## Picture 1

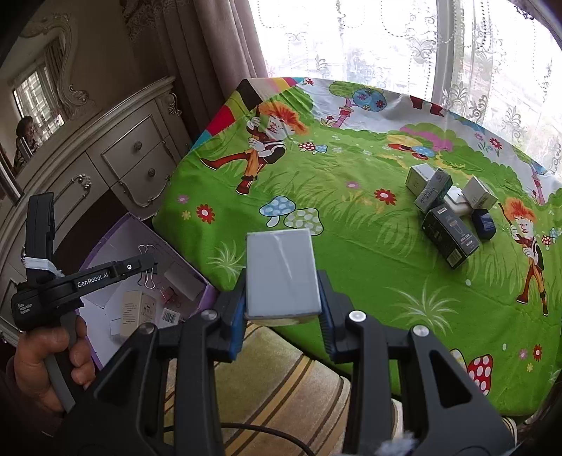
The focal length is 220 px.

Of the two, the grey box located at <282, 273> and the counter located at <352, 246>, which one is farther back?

the counter

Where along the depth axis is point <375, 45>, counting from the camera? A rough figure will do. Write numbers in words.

eighteen inches

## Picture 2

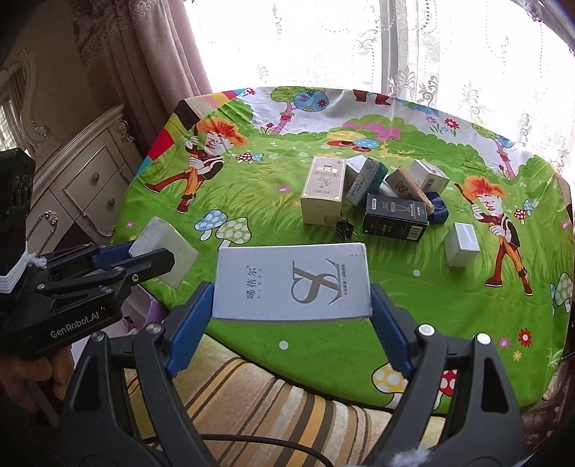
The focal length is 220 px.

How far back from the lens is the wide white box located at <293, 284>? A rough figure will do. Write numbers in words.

four inches

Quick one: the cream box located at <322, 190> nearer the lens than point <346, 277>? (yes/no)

no

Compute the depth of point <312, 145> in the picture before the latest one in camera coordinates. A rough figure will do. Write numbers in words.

seventeen inches

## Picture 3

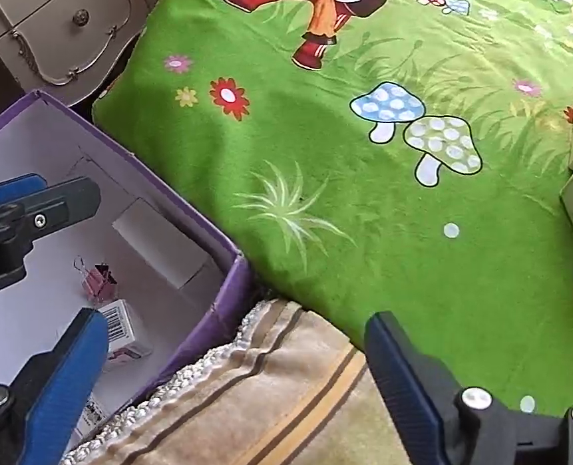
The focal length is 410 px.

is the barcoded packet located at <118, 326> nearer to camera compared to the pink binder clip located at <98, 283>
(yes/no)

yes

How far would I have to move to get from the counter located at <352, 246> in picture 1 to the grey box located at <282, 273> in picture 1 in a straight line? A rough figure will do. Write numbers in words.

eight inches

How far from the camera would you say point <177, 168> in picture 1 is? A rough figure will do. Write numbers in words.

fourteen inches

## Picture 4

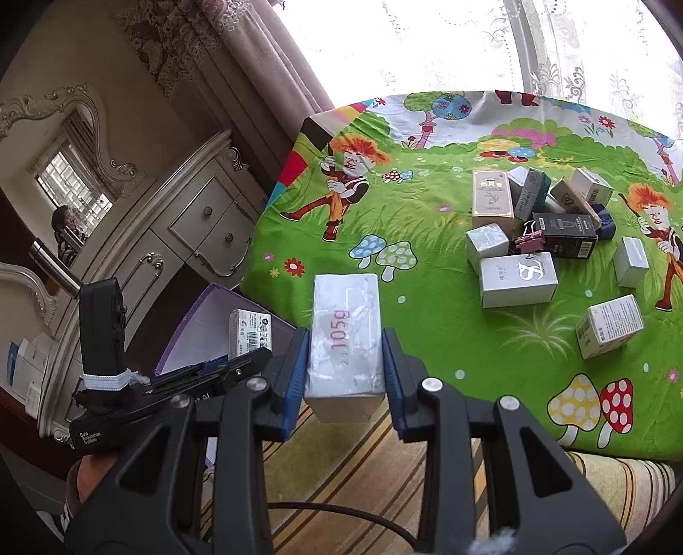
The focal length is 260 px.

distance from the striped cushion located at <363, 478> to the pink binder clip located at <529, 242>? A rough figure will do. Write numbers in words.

eleven inches

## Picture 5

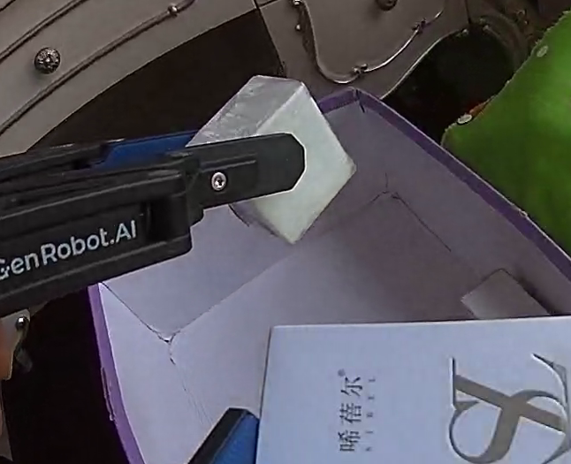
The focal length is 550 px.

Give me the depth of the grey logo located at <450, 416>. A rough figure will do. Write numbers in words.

four inches

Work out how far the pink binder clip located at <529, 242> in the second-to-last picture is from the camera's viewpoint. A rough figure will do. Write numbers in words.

nine inches

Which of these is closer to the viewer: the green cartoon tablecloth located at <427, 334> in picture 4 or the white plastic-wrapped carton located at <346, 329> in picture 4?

the white plastic-wrapped carton

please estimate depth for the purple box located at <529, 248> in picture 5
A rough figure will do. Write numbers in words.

eleven inches

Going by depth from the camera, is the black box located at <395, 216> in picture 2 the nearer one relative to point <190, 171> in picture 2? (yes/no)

yes

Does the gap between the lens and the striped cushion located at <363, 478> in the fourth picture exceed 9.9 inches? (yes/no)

no

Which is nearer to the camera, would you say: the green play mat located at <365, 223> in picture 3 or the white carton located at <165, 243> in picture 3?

the green play mat

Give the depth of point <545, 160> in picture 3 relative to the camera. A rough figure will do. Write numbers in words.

ten inches

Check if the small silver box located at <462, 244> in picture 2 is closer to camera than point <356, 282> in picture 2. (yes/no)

no

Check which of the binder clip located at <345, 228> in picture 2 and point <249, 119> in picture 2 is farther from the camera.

point <249, 119> in picture 2

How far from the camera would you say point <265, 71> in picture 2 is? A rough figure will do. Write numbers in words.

twenty-three inches

